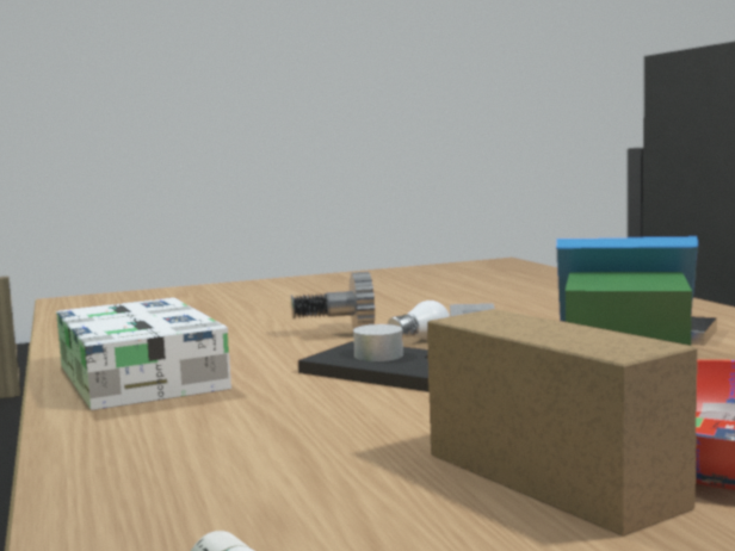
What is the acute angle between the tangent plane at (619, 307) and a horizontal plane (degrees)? ~90 deg
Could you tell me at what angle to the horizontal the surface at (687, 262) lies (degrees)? ~56 deg
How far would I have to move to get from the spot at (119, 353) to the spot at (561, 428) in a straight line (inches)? ~10.9 inches
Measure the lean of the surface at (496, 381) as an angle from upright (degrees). ~0 deg
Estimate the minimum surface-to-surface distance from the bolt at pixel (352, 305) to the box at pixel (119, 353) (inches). ~3.4 inches
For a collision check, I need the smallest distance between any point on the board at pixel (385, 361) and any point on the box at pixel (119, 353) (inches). ~2.0 inches
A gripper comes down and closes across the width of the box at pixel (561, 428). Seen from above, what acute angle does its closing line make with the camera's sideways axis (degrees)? ~35 deg
